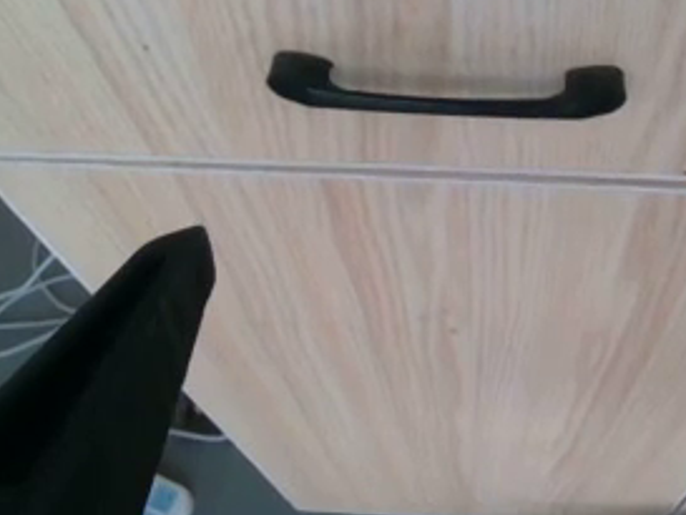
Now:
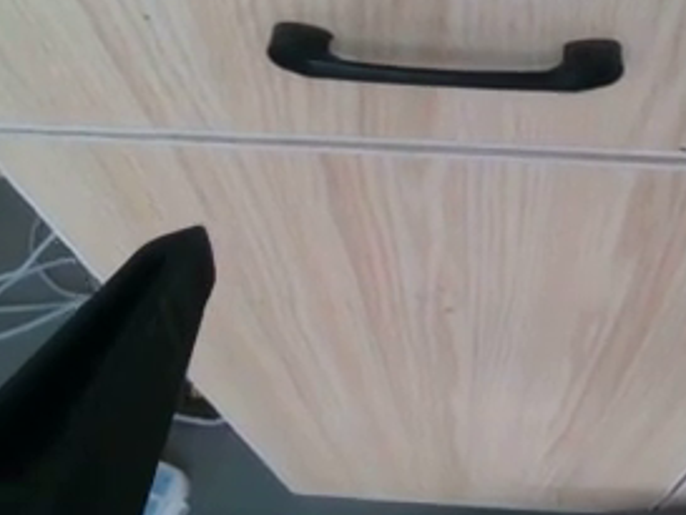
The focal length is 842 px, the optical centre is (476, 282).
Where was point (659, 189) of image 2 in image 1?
[663, 213]
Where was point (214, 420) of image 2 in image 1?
[216, 437]
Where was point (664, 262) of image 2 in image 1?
[668, 283]
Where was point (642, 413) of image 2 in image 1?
[646, 430]
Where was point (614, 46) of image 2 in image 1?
[616, 73]
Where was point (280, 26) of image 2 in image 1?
[280, 55]
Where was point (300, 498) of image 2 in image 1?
out of view
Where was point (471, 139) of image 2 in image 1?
[473, 164]
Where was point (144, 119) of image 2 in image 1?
[145, 147]
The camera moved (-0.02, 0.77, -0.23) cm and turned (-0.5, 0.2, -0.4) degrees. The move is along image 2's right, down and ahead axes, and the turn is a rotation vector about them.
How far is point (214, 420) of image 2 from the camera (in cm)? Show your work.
Match in image 1: (216, 437)
Lens distortion: small
With the camera's turn undone = (216, 437) rotated by (0.5, -0.2, 0.4) degrees = (212, 428)
Parallax in y = 428 − 420 = 8 px, too small to triangulate
Depth ≈ 102.0 cm
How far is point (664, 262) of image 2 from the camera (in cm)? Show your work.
Match in image 1: (668, 283)
Lens distortion: small
With the camera's turn undone = (668, 283) rotated by (0.5, -0.2, 0.4) degrees = (665, 277)
Parallax in y = 277 − 262 = 15 px
Pixels from centre = 277 − 282 = -5 px
Depth = (focal length × move down − pixels from centre × move ahead) / parallax = (842 × 0.77 − (-5) × (-0.23)) / 15 = (648.34 − 1.15) / 15 = 647.19 / 15 = 43.1 cm
